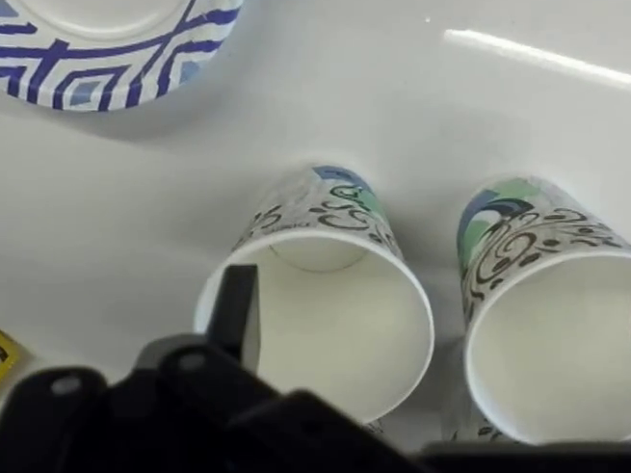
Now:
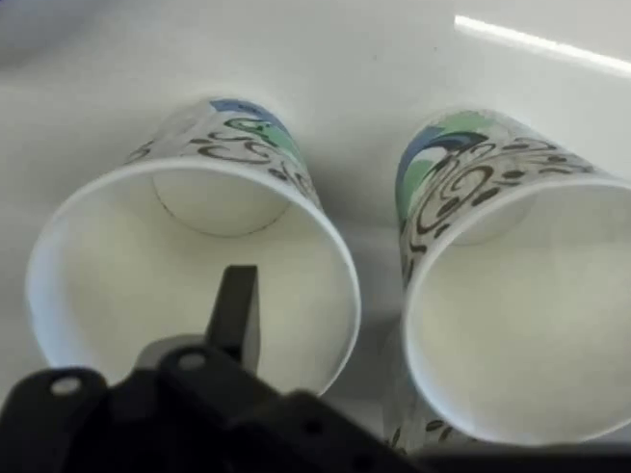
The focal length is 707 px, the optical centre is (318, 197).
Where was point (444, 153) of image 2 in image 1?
[498, 217]
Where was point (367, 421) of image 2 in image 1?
[428, 429]
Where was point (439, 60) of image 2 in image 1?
[497, 136]
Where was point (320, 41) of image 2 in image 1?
[401, 120]
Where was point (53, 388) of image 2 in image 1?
on the gripper
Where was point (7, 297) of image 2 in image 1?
[140, 314]
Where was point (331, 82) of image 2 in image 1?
[409, 152]
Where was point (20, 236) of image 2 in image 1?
[155, 266]
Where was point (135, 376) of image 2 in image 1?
on the gripper
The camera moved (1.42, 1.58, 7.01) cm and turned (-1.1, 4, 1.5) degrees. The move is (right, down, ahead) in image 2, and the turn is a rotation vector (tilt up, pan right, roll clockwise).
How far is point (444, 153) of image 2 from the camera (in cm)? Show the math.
Match in image 1: (498, 217)
Lens distortion: small
Without the rotation = (498, 217) rotated by (1.1, -4, -1.5) degrees = (447, 199)
Disparity in y = 199 - 153 = 46 px
Pixels from centre = 199 - 197 = 2 px
Depth = (focal length * move down - pixels from centre * move ahead) / disparity = (707 * 1.58 - 2 * 7.01) / 46 = (1117.06 - 14.02) / 46 = 1103.04 / 46 = 24.0 cm
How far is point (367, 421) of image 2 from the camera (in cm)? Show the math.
Match in image 1: (428, 429)
Lens distortion: small
Without the rotation = (428, 429) rotated by (1.1, -4, -1.5) degrees = (383, 410)
Disparity in x = 383 - 367 = 16 px
Pixels from centre = 383 - 318 = 65 px
Depth = (focal length * move right - pixels from centre * move ahead) / disparity = (707 * 1.42 - 65 * 7.01) / 16 = (1003.94 - 455.65) / 16 = 548.29 / 16 = 34.3 cm
